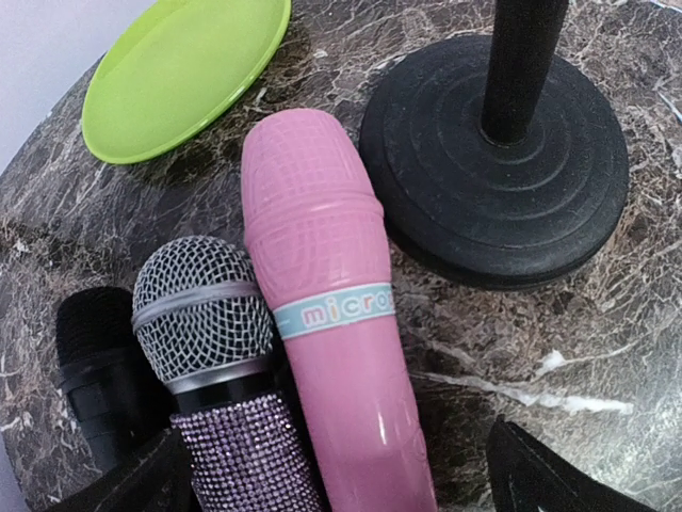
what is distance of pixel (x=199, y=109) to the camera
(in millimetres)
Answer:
169 mm.
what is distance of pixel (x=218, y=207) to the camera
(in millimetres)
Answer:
161 mm.
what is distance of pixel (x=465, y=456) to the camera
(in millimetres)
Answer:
111 mm.
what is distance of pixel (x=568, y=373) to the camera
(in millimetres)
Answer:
108 mm.
